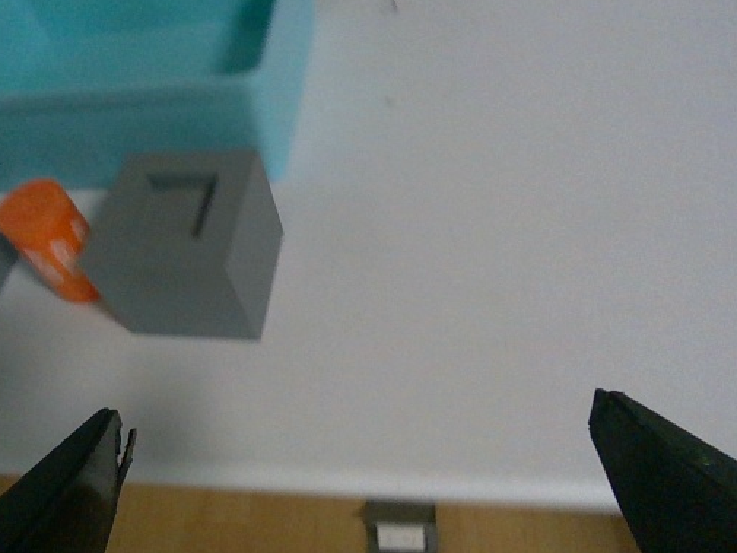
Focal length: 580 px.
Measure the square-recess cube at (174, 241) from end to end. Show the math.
Physical span: about 12.3 cm
Edges: (89, 237), (280, 246)
Span in pixels = sqrt((280 - 89)^2 + (246 - 237)^2) = 191 px
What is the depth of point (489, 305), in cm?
35.8
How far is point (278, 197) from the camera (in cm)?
44.0
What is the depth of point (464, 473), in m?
0.304
